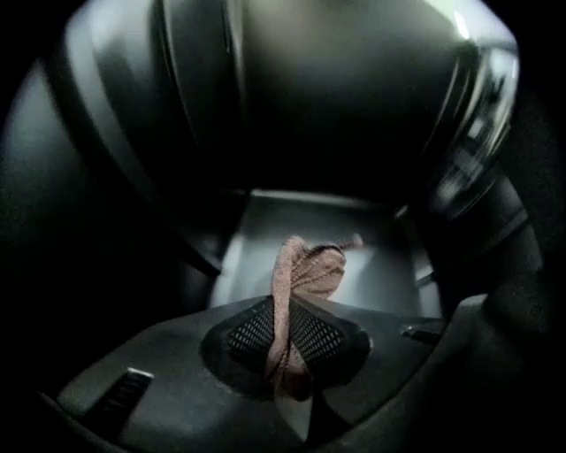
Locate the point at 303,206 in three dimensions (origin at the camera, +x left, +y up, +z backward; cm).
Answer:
(-3.2, 2.8, -20.6)

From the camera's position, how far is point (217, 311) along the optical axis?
7.3 centimetres

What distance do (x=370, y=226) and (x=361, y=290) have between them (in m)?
0.104

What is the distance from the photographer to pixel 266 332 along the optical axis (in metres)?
0.089

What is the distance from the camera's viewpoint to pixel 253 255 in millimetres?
161

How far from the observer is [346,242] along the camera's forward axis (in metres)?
0.175

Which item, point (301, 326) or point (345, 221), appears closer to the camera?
point (301, 326)

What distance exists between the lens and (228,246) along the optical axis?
0.158m

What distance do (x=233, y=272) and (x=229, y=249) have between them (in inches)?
1.14

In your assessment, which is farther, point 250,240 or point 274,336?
point 250,240

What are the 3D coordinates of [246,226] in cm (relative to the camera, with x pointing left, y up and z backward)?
(5.2, -0.3, -18.3)

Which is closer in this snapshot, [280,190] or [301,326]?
[301,326]

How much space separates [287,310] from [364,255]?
0.130 metres

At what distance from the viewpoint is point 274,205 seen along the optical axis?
0.672 ft

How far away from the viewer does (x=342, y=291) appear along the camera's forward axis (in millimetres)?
140

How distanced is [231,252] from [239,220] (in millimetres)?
48

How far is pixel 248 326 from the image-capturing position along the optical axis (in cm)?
6.8
